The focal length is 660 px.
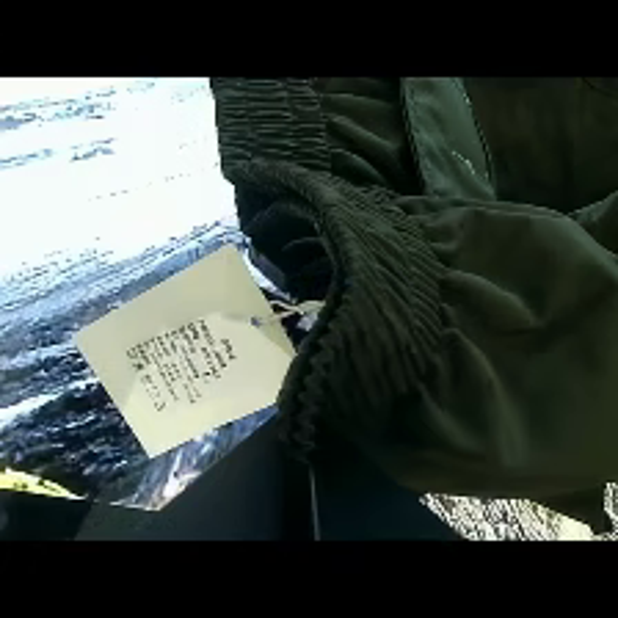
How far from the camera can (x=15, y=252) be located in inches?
12.69

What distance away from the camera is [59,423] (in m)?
0.321

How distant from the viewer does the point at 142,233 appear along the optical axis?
0.345 meters

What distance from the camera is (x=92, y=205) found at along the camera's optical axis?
1.111 ft

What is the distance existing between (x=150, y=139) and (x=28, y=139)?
0.198ft

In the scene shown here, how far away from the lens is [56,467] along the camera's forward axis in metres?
0.317

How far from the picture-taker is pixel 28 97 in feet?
1.084

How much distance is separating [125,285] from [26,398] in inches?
2.87

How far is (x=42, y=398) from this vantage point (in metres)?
0.320

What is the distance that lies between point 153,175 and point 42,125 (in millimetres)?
59

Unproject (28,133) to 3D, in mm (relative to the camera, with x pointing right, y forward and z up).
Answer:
(-129, 330, 93)

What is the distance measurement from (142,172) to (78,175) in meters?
0.032

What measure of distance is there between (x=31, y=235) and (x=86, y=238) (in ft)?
0.086

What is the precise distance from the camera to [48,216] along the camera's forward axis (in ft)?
1.084

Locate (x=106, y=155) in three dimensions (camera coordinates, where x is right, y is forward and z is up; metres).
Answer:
(-0.094, 0.343, 0.085)

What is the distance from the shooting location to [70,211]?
334mm

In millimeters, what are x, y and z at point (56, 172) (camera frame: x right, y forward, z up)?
(-117, 334, 75)
